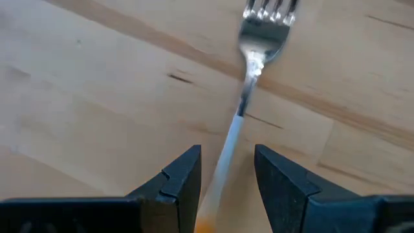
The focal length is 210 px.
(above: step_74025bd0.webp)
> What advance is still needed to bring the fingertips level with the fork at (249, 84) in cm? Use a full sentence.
The forward offset of the fork at (249, 84) from the gripper's fingertips along the tool axis is 1.6 cm.
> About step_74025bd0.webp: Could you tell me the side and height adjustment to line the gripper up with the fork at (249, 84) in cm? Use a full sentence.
Centering the claw on the fork at (249, 84) means moving it 1.0 cm right and 3.2 cm up.
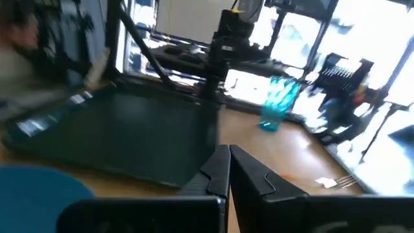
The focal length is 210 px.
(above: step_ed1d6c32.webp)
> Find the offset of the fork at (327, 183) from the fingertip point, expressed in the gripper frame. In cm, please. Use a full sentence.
The three-part move needed to put the fingertips on the fork at (327, 183) is 24.3 cm right, 24.3 cm down and 28.3 cm forward.
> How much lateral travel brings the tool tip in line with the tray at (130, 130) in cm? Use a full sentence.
Measured sideways from the fingers, the position of the tray at (130, 130) is 18.7 cm left.
